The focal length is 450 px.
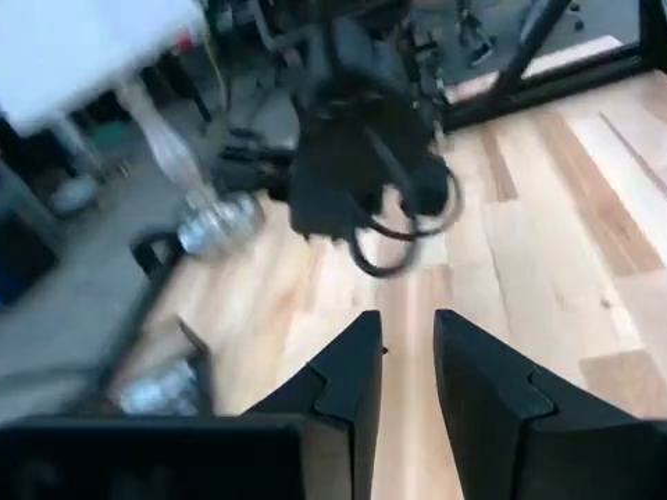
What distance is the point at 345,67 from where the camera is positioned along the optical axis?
206 mm

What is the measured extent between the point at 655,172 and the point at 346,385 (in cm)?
50.7

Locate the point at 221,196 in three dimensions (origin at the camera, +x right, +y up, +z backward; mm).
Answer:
(-169, 81, -702)

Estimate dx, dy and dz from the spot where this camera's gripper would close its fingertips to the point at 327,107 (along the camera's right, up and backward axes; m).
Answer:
(-0.021, 0.088, -0.109)

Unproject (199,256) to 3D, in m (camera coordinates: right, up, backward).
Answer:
(-0.192, -0.009, -0.667)

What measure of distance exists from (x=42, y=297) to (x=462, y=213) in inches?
124.25

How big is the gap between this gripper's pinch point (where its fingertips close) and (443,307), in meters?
0.32

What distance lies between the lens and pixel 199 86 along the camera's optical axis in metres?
5.05

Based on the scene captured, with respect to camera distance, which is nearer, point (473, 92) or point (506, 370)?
point (506, 370)

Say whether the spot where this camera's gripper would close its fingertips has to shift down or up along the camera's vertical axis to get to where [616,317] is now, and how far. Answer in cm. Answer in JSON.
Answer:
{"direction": "down", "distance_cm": 3.3}

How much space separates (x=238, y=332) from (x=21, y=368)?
2.43 meters

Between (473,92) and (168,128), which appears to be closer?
(168,128)

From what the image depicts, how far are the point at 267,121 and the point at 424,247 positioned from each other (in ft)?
11.18

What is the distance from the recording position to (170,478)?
0.04 metres

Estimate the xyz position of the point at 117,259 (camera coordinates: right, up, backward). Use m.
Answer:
(-1.379, -0.059, -2.990)

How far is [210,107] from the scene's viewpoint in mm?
4978

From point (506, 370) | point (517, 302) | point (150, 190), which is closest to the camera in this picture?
point (506, 370)

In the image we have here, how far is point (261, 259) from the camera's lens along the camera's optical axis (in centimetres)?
61.9

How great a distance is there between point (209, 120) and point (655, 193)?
15.459ft

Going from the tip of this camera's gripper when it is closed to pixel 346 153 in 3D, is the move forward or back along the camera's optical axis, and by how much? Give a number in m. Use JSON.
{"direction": "forward", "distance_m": 0.127}

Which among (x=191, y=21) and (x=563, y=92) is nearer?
(x=191, y=21)

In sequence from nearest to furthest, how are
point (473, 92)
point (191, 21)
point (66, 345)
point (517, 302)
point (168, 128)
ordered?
point (517, 302), point (191, 21), point (168, 128), point (473, 92), point (66, 345)

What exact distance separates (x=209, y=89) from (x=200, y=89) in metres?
0.09

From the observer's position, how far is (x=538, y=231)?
0.44 metres

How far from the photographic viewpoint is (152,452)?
0.04 metres

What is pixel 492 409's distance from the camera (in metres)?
0.06

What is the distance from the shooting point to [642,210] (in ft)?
1.33
